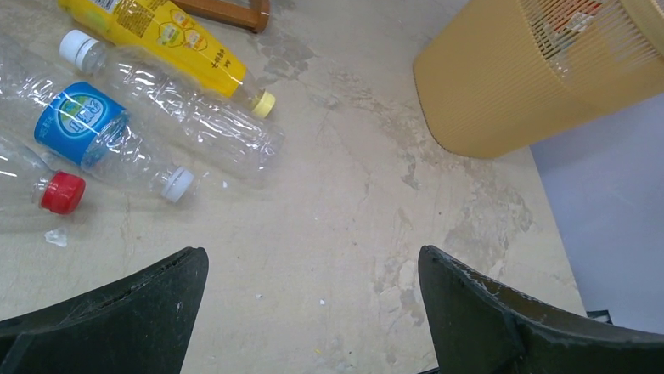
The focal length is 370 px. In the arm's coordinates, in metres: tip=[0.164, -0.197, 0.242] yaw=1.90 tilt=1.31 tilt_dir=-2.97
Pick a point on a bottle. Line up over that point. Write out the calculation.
Bottle: pixel (85, 127)
Going straight down, the gripper lands at: (193, 311)
Gap right in the image ≈ -0.114 m
Gap up in the image ≈ 0.126 m
Image right, in the arm's axes = (cos(yaw), sin(yaw)) = (cos(1.90), sin(1.90)) = (-0.323, 0.946)
Image up, in the arm's axes = (-sin(yaw), cos(yaw)) = (-0.946, -0.323)
Move = gap right * image right + gap up * image up = -0.114 * (-0.323, 0.946) + 0.126 * (-0.946, -0.323) = (-0.082, -0.149) m
Target = tip + move = (0.164, -0.197) + (-0.082, -0.149) = (0.082, -0.346) m
Length of the move = sqrt((-0.082)^2 + (-0.149)^2) = 0.170 m
Lined up already (within 0.02 m)? 0.170 >= 0.02, so no
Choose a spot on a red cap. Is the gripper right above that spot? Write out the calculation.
Red cap: pixel (65, 187)
Going straight down, the gripper lands at: (193, 311)
Gap right in the image ≈ -0.116 m
Gap up in the image ≈ 0.079 m
Image right, in the arm's axes = (cos(yaw), sin(yaw)) = (cos(1.90), sin(1.90)) = (-0.323, 0.946)
Image up, in the arm's axes = (-sin(yaw), cos(yaw)) = (-0.946, -0.323)
Move = gap right * image right + gap up * image up = -0.116 * (-0.323, 0.946) + 0.079 * (-0.946, -0.323) = (-0.037, -0.135) m
Target = tip + move = (0.164, -0.197) + (-0.037, -0.135) = (0.127, -0.332) m
Length of the move = sqrt((-0.037)^2 + (-0.135)^2) = 0.140 m
Lined up (within 0.02 m)? 0.140 >= 0.02, so no
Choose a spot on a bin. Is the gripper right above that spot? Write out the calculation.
Bin: pixel (548, 55)
Going straight down, the gripper lands at: (193, 311)
Gap right in the image ≈ 0.316 m
Gap up in the image ≈ 0.284 m
Image right, in the arm's axes = (cos(yaw), sin(yaw)) = (cos(1.90), sin(1.90)) = (-0.323, 0.946)
Image up, in the arm's axes = (-sin(yaw), cos(yaw)) = (-0.946, -0.323)
Move = gap right * image right + gap up * image up = 0.316 * (-0.323, 0.946) + 0.284 * (-0.946, -0.323) = (-0.371, 0.207) m
Target = tip + move = (0.164, -0.197) + (-0.371, 0.207) = (-0.207, 0.010) m
Length of the move = sqrt((-0.371)^2 + 0.207^2) = 0.425 m
Lined up (within 0.02 m)? 0.425 >= 0.02, so no
